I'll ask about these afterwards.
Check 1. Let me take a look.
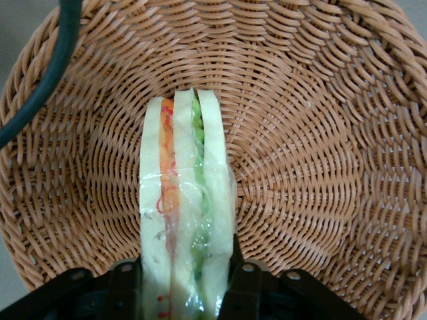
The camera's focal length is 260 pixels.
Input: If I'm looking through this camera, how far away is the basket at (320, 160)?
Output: 18.9 cm.
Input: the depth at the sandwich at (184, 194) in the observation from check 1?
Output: 12.5 cm.
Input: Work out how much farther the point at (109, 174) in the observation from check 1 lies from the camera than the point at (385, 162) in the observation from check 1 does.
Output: 3.5 cm.
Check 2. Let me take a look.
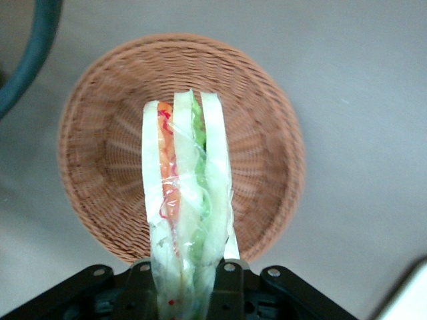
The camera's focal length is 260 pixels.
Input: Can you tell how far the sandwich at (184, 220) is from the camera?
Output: 12.0 cm.
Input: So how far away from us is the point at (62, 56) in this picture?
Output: 34.5 cm.
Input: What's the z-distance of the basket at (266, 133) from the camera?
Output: 30.8 cm.
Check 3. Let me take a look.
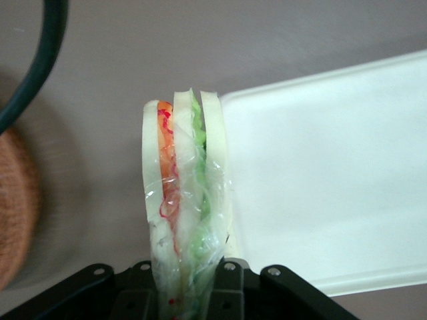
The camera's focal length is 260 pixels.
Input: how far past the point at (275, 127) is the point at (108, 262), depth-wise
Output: 4.7 cm.
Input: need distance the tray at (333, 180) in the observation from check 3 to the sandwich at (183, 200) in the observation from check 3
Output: 23.3 cm.
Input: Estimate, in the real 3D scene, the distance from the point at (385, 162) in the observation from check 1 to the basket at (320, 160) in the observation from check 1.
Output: 4.1 cm.
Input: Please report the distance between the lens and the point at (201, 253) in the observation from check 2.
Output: 11.6 cm.
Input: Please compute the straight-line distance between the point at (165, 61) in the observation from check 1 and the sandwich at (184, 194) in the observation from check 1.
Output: 10.9 cm.
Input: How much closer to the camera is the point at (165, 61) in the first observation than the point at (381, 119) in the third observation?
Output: 9.9 cm.
